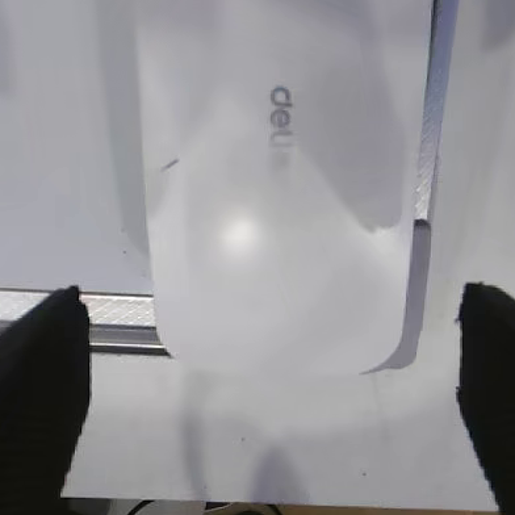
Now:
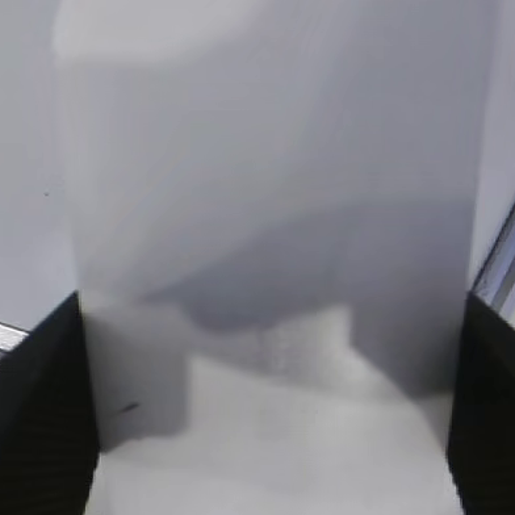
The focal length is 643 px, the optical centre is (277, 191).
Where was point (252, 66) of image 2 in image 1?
out of view
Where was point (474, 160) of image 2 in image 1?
out of view
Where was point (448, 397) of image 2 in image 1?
on the gripper
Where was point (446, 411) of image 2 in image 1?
on the gripper
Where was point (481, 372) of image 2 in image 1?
on the gripper
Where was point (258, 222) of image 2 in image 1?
out of view
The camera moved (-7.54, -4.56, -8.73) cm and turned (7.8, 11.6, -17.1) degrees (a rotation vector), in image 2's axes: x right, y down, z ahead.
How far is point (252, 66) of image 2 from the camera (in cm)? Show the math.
In image 1: out of view, so can't triangulate
Depth by eye ≈ 10.8 cm
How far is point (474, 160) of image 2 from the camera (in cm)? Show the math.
In image 1: out of view, so can't triangulate
Depth by eye ≈ 25.2 cm
